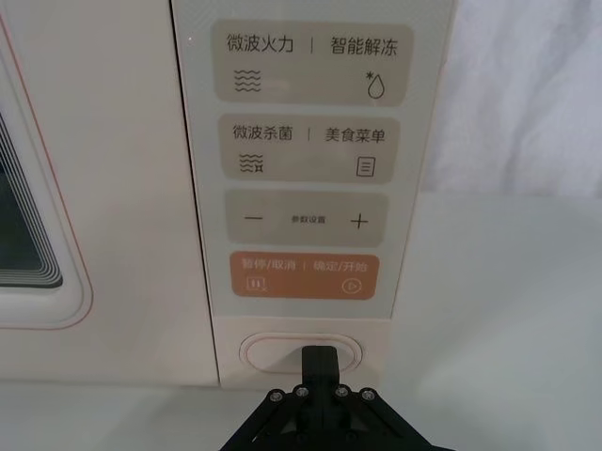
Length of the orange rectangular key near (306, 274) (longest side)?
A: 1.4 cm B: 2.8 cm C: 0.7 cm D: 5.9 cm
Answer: D
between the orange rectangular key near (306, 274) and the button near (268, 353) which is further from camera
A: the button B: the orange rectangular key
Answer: A
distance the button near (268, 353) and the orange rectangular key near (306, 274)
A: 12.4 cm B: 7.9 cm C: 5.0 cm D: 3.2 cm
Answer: C
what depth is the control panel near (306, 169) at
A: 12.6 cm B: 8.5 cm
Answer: A
